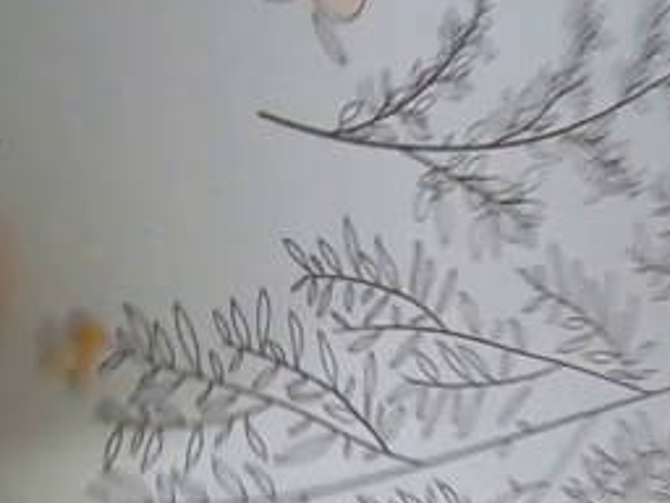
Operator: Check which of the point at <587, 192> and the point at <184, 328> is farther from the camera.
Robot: The point at <587, 192>
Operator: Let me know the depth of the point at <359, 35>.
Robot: Roughly 5.3 inches
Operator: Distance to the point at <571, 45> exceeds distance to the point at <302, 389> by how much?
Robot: Roughly 1.2 inches
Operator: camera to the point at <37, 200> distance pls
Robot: Roughly 4.2 inches
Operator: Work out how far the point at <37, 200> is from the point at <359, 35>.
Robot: Roughly 1.9 inches
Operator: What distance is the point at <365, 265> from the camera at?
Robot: Roughly 5.4 inches
